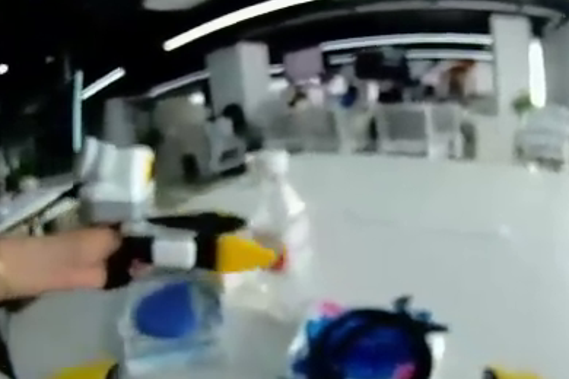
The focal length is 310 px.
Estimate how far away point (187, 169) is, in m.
4.645
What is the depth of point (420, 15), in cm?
419.3
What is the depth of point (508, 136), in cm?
235.4
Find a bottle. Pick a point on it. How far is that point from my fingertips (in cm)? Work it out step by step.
Where the fingertips would meet: pixel (322, 361), depth ≈ 12.8 cm
Bottle: pixel (277, 223), depth ≈ 28.6 cm
Ahead = object depth − fingertip depth = 28.6 − 12.8 = 15.8 cm
Right of the fingertips ≈ -2.9 cm
Down from the fingertips ≈ -6.6 cm
Total distance = √(ahead² + right² + down²) = √(15.8² + (-2.9)² + (-6.6)²) = 17.4 cm
